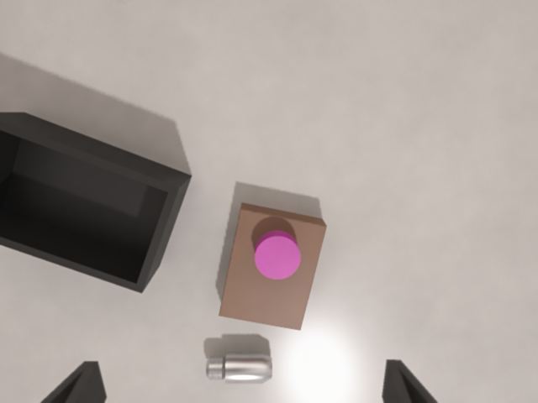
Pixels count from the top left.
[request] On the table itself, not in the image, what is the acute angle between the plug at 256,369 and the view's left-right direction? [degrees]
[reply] about 1°
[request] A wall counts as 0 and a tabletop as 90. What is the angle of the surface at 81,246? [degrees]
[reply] about 0°
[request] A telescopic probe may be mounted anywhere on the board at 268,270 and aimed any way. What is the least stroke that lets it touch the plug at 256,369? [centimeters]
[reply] about 3cm
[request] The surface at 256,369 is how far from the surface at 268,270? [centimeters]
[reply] about 8cm
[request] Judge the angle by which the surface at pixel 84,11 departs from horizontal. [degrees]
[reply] about 0°
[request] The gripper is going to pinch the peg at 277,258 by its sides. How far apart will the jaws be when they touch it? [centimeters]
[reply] about 3cm
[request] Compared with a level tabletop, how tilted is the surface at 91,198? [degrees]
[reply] about 0°
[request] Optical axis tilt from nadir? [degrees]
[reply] about 13°
